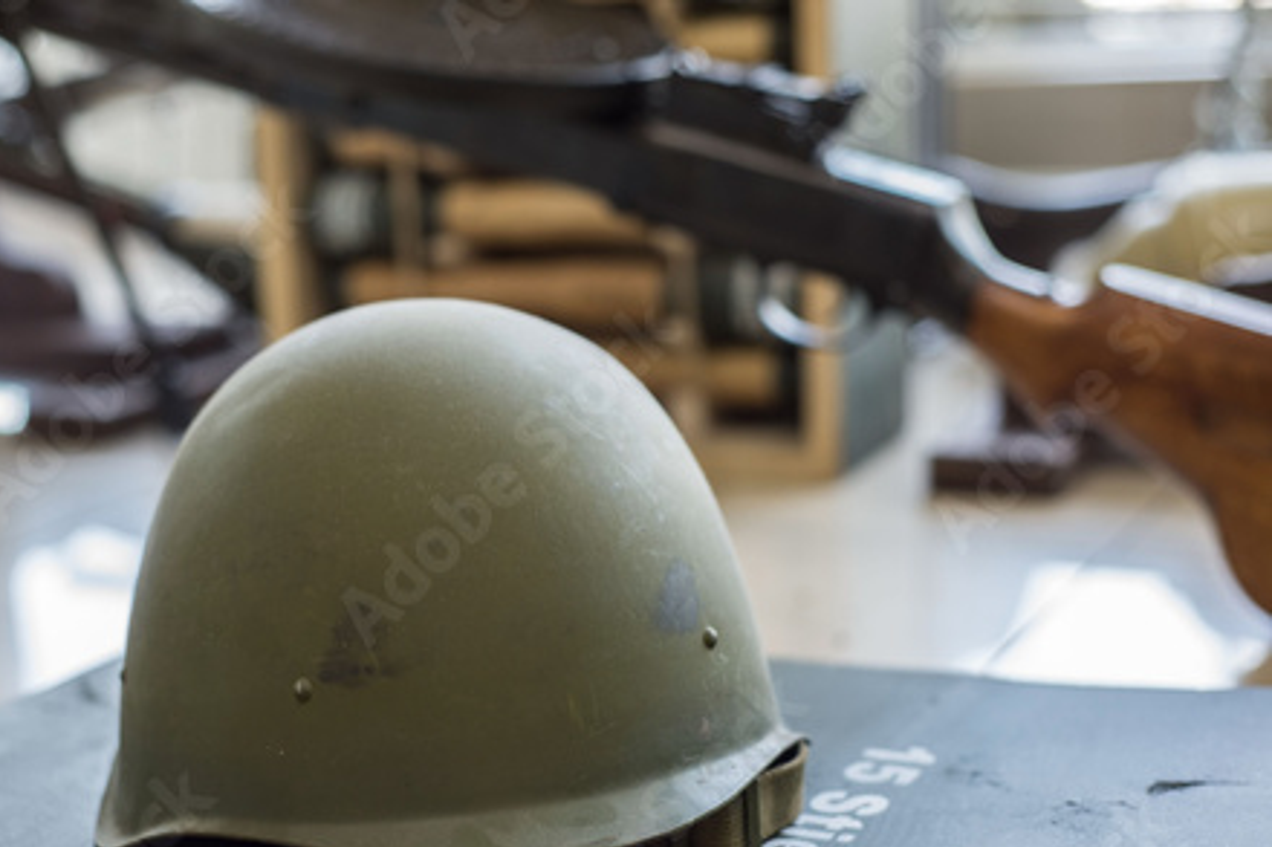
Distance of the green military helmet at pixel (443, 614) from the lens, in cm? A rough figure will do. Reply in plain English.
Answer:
From the lens, the green military helmet at pixel (443, 614) is about 115 centimeters away.
